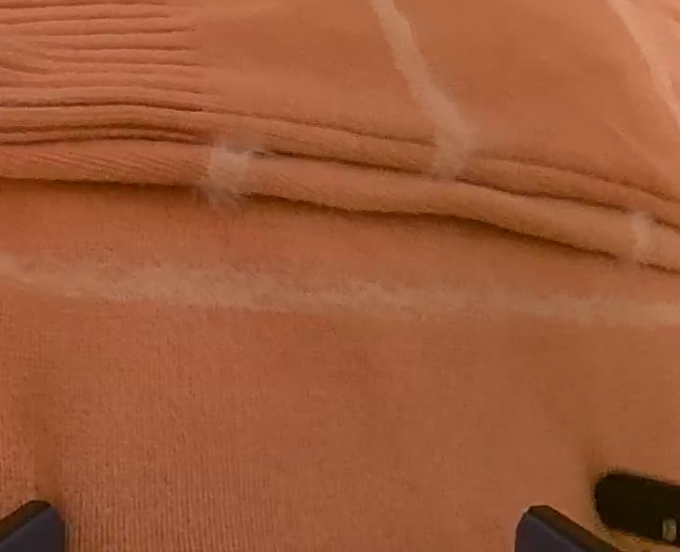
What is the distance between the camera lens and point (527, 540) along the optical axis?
0.409 ft

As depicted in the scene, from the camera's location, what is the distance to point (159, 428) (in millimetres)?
147

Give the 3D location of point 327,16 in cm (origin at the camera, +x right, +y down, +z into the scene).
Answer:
(-0.3, -7.9, 20.1)

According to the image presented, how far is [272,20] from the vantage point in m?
0.192

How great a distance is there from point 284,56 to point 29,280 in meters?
0.092

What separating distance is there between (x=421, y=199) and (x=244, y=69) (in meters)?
0.061

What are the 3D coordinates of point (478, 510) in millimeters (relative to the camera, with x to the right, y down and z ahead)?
(37, 60, 172)

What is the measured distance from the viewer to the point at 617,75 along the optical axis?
25.5 cm

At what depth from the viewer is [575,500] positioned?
18.7cm

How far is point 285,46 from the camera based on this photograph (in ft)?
0.622

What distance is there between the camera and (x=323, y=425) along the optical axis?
16.4 centimetres

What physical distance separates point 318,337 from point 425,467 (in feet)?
0.141

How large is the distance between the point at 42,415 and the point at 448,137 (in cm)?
13.5

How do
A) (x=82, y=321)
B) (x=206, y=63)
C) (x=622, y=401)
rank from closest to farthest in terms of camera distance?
(x=82, y=321) < (x=206, y=63) < (x=622, y=401)

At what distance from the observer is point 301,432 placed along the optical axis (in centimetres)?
16.1

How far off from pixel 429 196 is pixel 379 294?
0.110ft

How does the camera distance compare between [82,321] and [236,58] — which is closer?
[82,321]

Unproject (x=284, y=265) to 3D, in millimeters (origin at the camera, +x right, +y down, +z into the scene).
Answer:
(-14, -3, 176)

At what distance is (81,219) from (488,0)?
0.540ft

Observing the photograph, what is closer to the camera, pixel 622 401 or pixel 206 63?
pixel 206 63

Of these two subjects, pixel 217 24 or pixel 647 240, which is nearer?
pixel 217 24

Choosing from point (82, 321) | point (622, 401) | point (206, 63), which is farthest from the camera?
point (622, 401)

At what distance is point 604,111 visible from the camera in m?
0.241
